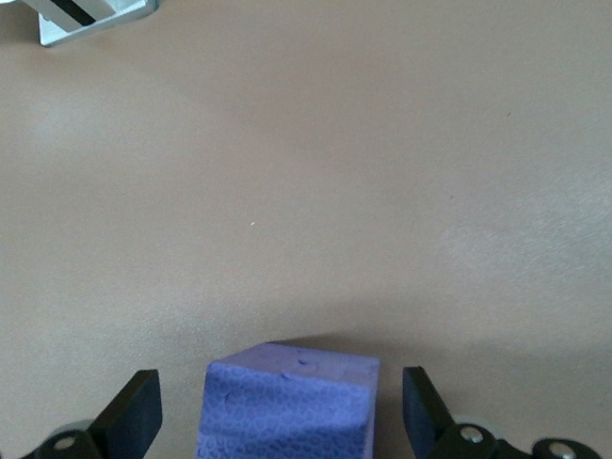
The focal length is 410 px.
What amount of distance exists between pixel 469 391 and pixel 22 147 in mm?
301

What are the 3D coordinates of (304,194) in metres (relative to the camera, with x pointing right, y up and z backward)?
(-0.001, 0.018, -0.215)

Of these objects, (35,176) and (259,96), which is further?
(35,176)

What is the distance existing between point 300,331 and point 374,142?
102 mm

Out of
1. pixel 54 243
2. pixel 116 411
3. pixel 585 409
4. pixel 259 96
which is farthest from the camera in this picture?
pixel 54 243

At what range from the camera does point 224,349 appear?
21.5cm

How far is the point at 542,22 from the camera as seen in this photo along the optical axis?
196 mm

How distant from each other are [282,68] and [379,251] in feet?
0.377

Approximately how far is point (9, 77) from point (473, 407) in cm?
34.9

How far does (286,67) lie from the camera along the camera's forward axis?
0.228 metres

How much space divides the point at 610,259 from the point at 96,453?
20.1 centimetres

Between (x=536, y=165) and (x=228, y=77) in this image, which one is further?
(x=228, y=77)

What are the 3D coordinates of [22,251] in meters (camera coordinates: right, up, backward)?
(-0.177, -0.014, -0.258)

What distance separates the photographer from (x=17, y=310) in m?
0.253

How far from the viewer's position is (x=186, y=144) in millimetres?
238

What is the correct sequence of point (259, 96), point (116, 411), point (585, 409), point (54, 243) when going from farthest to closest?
point (54, 243) > point (259, 96) > point (585, 409) > point (116, 411)

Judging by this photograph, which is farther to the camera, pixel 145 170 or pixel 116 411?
pixel 145 170

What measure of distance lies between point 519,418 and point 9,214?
31.1 cm

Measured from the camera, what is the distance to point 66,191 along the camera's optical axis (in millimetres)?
255

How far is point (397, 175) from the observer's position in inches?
8.04

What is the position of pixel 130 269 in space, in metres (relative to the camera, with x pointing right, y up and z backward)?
(-0.100, -0.023, -0.236)

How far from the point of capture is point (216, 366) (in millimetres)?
151

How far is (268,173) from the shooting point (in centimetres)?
22.2
